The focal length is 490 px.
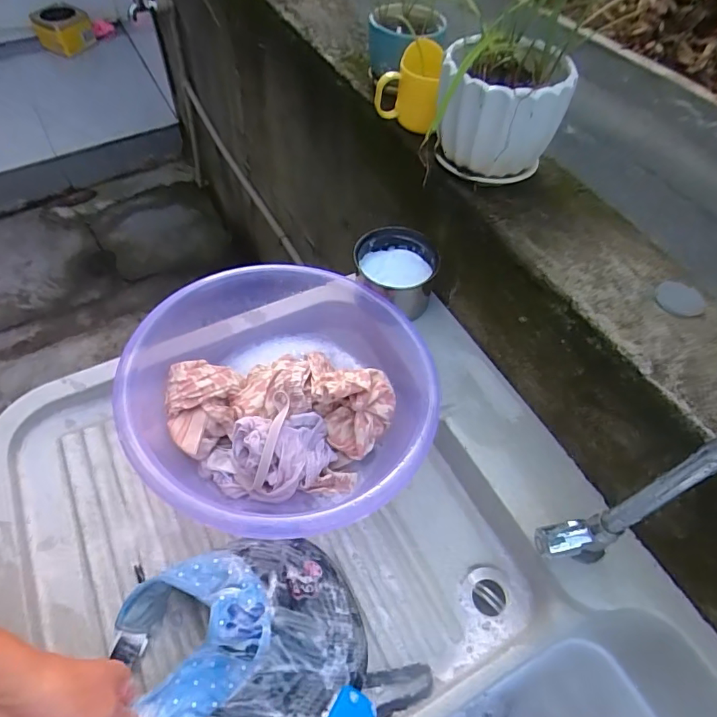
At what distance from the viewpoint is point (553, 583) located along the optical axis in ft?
1.537

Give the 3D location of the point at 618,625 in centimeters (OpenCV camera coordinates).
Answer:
(24.8, 25.5, 46.7)

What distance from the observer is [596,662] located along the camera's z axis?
532 millimetres

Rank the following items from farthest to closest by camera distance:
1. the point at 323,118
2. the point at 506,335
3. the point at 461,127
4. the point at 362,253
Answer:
the point at 323,118
the point at 362,253
the point at 506,335
the point at 461,127

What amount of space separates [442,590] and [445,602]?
0.45 inches

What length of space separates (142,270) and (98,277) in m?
0.140

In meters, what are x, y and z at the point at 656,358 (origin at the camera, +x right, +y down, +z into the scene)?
(0.260, 0.000, 0.428)

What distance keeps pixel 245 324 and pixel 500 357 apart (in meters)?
0.321

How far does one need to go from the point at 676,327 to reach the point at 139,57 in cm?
211.6

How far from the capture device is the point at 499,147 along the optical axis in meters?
0.503

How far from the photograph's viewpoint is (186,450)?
0.514 meters

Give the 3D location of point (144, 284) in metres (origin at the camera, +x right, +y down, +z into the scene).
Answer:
(-0.707, -0.244, 1.620)

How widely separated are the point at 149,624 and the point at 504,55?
632 millimetres

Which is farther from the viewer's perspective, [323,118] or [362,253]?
[323,118]

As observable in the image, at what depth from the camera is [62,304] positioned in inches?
61.71

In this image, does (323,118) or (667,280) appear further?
(323,118)

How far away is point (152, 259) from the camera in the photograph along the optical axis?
165.0cm

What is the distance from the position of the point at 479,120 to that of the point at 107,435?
0.518 meters

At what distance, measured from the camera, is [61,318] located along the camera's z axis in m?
1.525

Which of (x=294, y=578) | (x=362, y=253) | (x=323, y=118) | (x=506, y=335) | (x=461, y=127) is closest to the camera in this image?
(x=294, y=578)

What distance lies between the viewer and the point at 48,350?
58.08 inches

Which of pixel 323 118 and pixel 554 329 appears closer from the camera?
pixel 554 329

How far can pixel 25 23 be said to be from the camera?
1.908 metres
